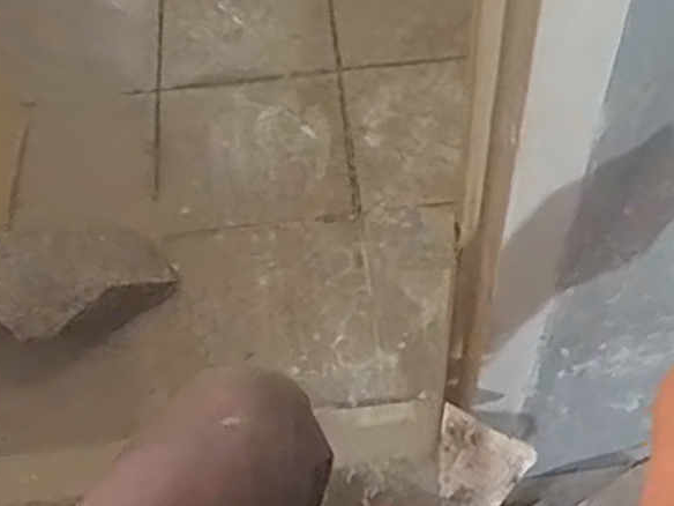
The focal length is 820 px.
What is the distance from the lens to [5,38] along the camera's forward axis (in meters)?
1.398

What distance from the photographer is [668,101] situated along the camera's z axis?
398mm

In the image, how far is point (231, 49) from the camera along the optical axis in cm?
141.7

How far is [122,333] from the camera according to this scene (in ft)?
3.577

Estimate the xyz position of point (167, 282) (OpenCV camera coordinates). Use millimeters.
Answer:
(-224, 39, 1106)

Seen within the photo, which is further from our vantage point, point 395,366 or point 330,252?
point 330,252

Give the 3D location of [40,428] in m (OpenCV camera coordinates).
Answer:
(-0.364, 0.216, 1.033)

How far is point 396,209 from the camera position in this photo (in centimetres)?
118.5

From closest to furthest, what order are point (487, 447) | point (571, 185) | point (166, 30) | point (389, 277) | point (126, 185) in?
point (571, 185)
point (487, 447)
point (389, 277)
point (126, 185)
point (166, 30)

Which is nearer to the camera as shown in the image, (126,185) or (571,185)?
(571,185)

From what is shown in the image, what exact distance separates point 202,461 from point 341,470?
0.261m

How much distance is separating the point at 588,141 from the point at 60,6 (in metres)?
1.270

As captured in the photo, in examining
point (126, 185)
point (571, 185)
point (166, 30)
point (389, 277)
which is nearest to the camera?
point (571, 185)

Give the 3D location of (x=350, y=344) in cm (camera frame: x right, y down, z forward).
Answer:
(1.7, 12.0, 107.3)

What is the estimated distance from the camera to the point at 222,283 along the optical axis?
113.4 centimetres

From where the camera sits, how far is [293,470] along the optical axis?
71.5 centimetres

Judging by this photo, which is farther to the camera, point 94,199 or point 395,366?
point 94,199

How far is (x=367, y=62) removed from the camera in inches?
54.23

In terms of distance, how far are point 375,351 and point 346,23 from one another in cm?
64.1

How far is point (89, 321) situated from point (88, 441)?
0.159m

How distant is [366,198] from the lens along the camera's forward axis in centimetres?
121.0

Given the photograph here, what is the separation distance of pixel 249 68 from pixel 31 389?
2.018ft

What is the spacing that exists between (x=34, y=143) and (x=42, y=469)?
56.9 centimetres
